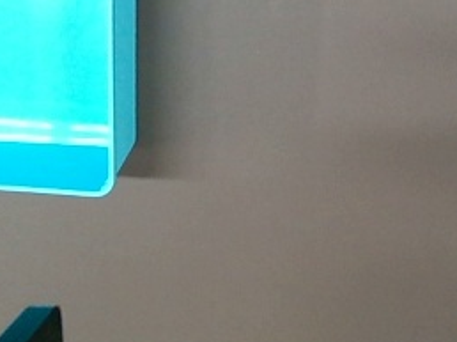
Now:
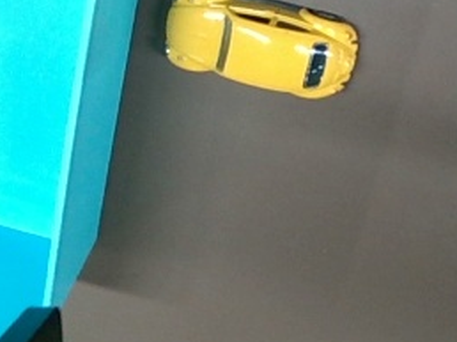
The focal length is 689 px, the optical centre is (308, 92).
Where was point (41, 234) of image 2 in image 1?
[98, 145]
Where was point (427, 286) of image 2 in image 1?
[373, 127]
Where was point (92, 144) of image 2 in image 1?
[123, 47]
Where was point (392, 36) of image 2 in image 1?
out of view
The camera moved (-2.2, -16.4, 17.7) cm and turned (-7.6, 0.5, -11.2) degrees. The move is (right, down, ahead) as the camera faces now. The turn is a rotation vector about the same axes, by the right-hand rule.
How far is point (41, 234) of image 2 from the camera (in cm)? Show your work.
Same point in image 1: (98, 145)
Lens distortion: small
Without the rotation = (98, 145) rotated by (7.6, -0.5, 11.2) degrees = (94, 11)
Shift in y = 11 − 234 = -223 px
Pixels from centre = 11 − 92 = -81 px
Depth = (focal length × move down − pixels from centre × move ahead) / shift = (689 × (-16.4) − (-81) × 17.7) / (-223) = (-11299.6 − (-1433.7)) / (-223) = -9865.9 / (-223) = 44.2 cm
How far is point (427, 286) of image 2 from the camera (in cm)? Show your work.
Same point in image 1: (373, 127)
Lens distortion: small
Without the rotation = (373, 127) rotated by (7.6, -0.5, 11.2) degrees = (368, 47)
Shift in y = 47 − 286 = -239 px
Pixels from centre = 47 − 92 = -45 px
Depth = (focal length × move down − pixels from centre × move ahead) / shift = (689 × (-16.4) − (-45) × 17.7) / (-239) = (-11299.6 − (-796.5)) / (-239) = -10503.1 / (-239) = 43.9 cm
